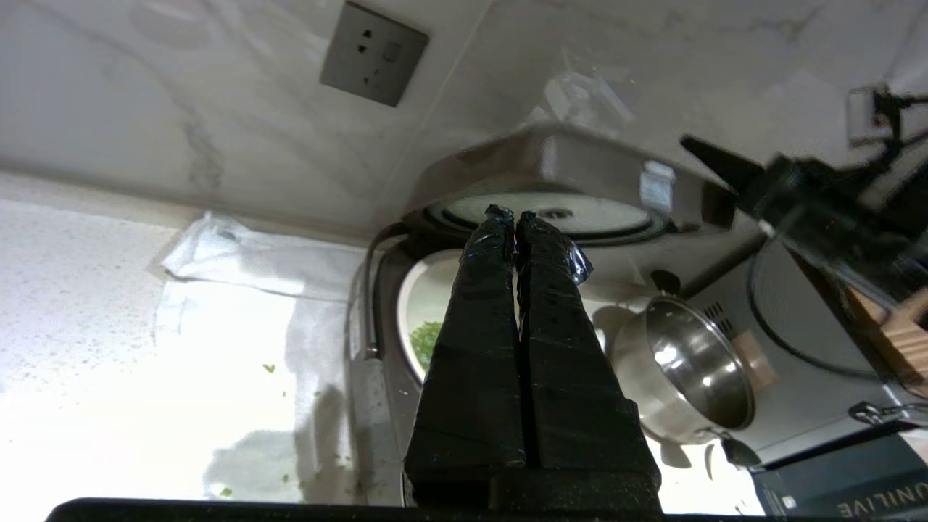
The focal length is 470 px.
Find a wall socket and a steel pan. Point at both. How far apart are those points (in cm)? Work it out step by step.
Wall socket: pixel (373, 55), depth ≈ 50.5 cm
Steel pan: pixel (689, 370), depth ≈ 88.5 cm
Gap across the image ≈ 67.4 cm
Depth gap = 88.5 − 50.5 = 38.0 cm
Distance = √(gap across the image² + depth gap²) = √(67.4² + 38.0²) = 77.4 cm
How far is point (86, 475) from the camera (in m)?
0.419
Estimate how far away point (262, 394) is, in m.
0.537
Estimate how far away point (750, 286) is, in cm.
88.5
